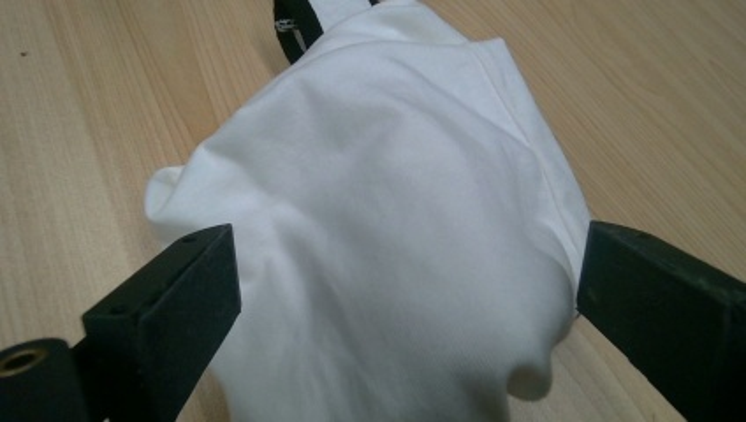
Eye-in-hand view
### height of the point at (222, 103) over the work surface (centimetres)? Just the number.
0.0

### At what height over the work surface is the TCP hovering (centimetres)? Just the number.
3.6

